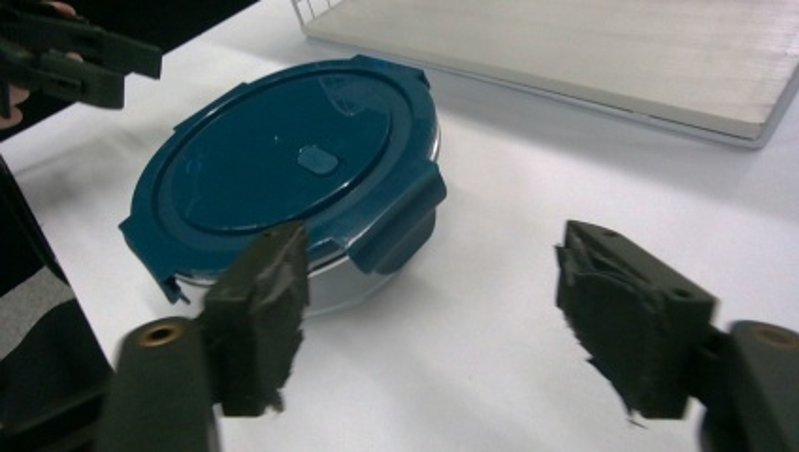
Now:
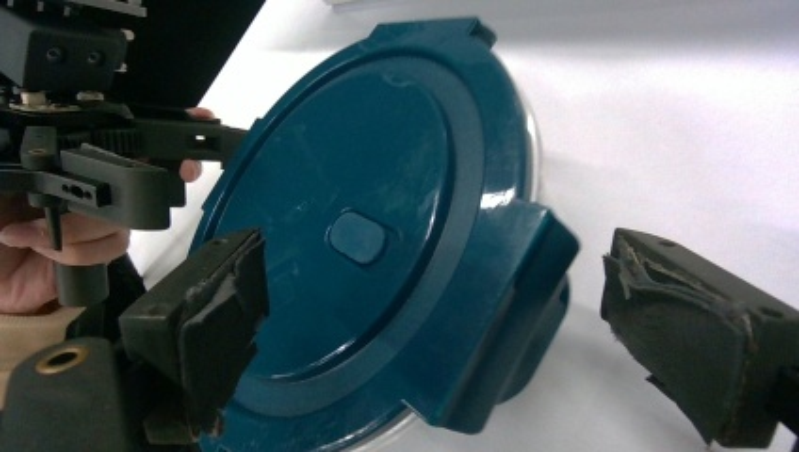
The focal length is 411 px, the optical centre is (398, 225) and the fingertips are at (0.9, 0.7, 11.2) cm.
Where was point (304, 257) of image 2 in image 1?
[276, 167]
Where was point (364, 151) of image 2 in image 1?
[332, 120]
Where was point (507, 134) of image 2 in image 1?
[427, 132]
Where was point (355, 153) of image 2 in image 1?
[324, 120]
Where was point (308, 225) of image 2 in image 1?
[281, 149]
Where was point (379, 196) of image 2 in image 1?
[338, 143]
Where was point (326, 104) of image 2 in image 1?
[308, 88]
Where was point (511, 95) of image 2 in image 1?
[433, 117]
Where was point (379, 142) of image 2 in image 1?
[344, 118]
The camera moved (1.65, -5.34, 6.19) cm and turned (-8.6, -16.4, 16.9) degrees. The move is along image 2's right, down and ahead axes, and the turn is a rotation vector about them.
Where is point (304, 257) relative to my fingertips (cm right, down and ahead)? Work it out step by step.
In image 1: (276, 167)
Lens distortion: small
Corrected for the turn = (276, 167) rotated by (8.6, 16.4, -16.9) degrees = (374, 128)
Parallax in y = 128 - 257 = -129 px
Pixels from centre = 128 - 225 = -97 px
Depth = (focal length · move down - pixels from centre · move ahead) / parallax = (411 · (-5.34) - (-97) · 6.19) / (-129) = (-2194.74 - (-600.43)) / (-129) = -1594.31 / (-129) = 12.4 cm
Right of the camera = (x - centre x) · depth / focal length = (304 - 398) · 12.4 / 411 = -2.8 cm
Down from the camera = (y - centre y) · depth / focal length = (257 - 225) · 12.4 / 411 = 1.0 cm
From the fingertips = (right, down, depth) - fingertips = (-2.8, 1.0, 12.4) - (0.9, 0.7, 11.2) = (-3.7, 0.3, 1.2) cm
Between the fingers? maybe
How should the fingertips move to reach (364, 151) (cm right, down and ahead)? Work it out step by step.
In image 1: (332, 120)
Lens distortion: small
Corrected for the turn = (332, 120) rotated by (8.6, 16.4, -16.9) degrees = (411, 61)
Parallax in y = 61 - 151 = -90 px
Pixels from centre = 61 - 225 = -164 px
Depth = (focal length · move down - pixels from centre · move ahead) / parallax = (411 · (-5.34) - (-164) · 6.19) / (-90) = (-2194.74 - (-1015.16)) / (-90) = -1179.58 / (-90) = 13.1 cm
Right of the camera = (x - centre x) · depth / focal length = (364 - 398) · 13.1 / 411 = -1.1 cm
Down from the camera = (y - centre y) · depth / focal length = (151 - 225) · 13.1 / 411 = -2.4 cm
From the fingertips = (right, down, depth) - fingertips = (-1.1, -2.4, 13.1) - (0.9, 0.7, 11.2) = (-2.0, -3.1, 1.9) cm
Between the fingers? no
